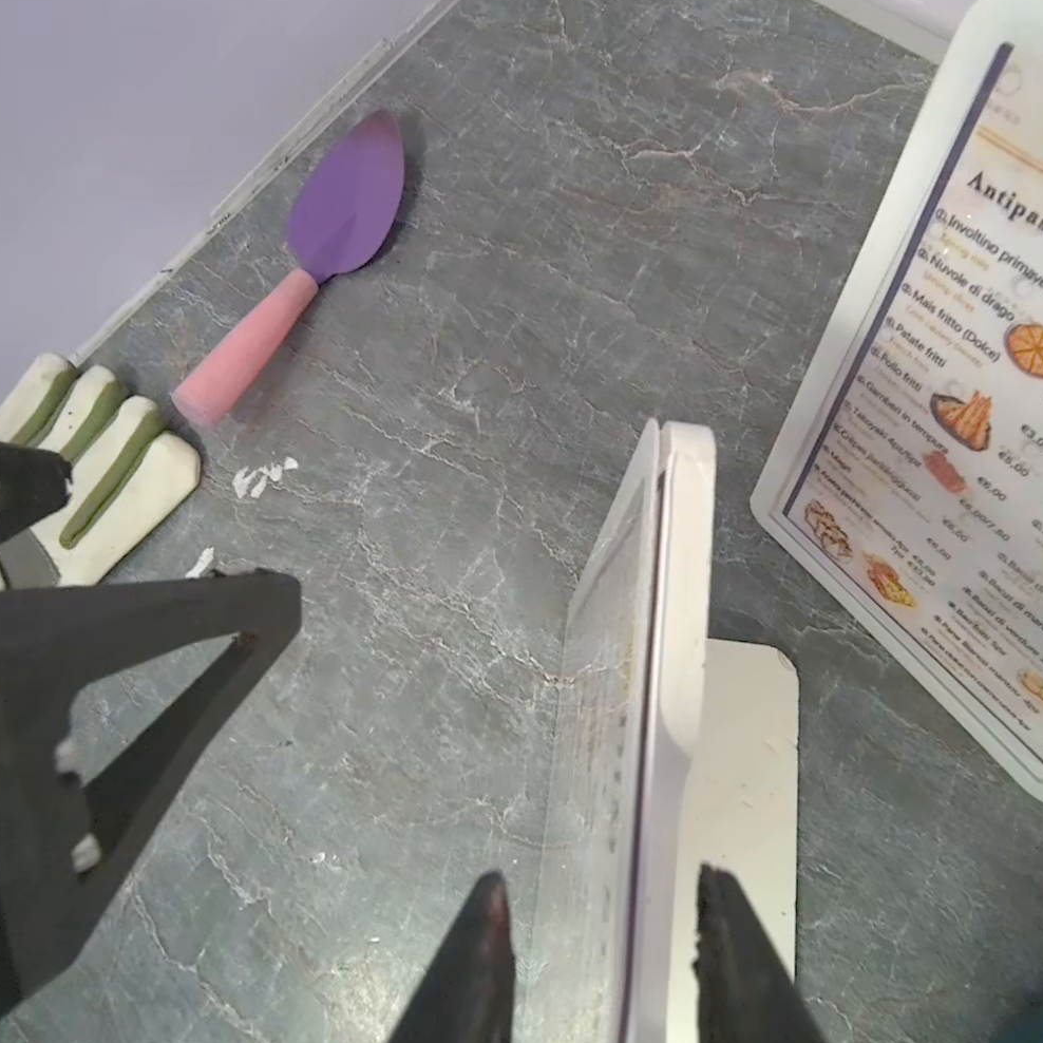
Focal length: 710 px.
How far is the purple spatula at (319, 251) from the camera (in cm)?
41.7
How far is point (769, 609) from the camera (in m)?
0.326
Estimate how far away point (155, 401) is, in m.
0.420
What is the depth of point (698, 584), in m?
0.120
